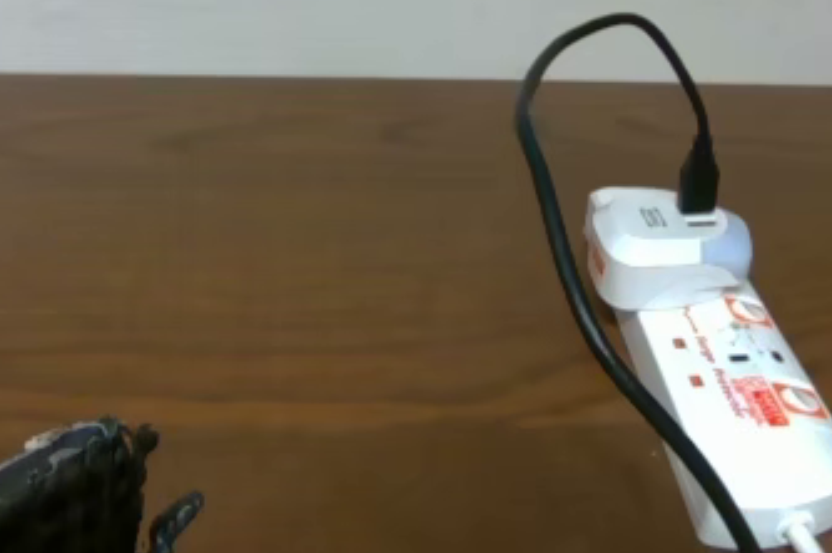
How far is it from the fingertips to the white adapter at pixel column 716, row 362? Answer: Around 9.8 inches, I'd say.
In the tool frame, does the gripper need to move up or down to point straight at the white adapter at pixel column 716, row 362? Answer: Go down.
